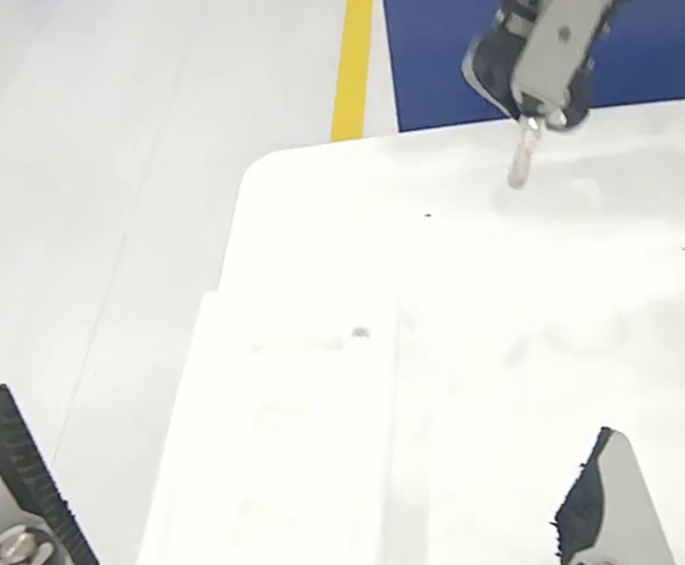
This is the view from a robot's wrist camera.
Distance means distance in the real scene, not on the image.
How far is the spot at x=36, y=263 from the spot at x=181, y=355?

around 0.69 m

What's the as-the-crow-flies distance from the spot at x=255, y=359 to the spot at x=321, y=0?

around 2.08 m

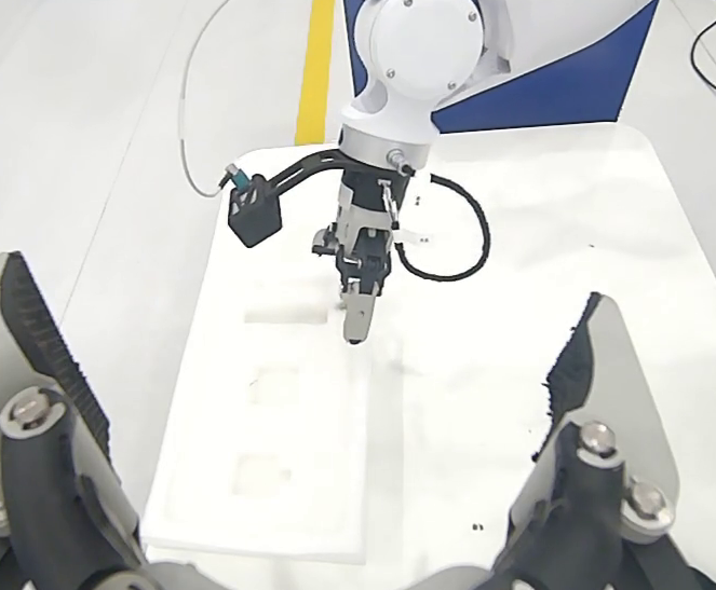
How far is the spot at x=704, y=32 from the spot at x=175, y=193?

around 1.93 m

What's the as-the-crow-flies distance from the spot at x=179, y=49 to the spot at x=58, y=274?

around 1.16 m

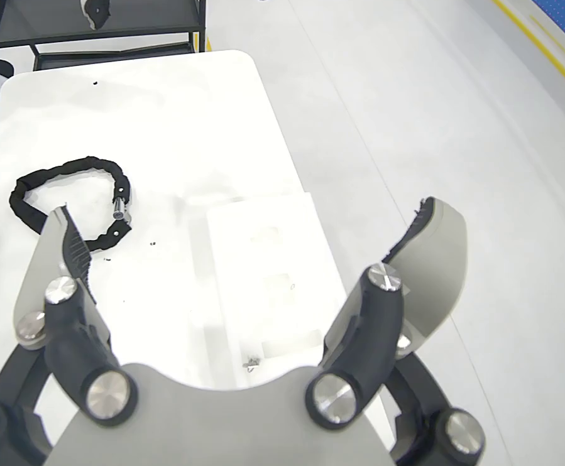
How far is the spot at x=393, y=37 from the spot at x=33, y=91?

around 2.06 m

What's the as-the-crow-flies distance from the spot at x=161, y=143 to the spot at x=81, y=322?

around 0.58 m

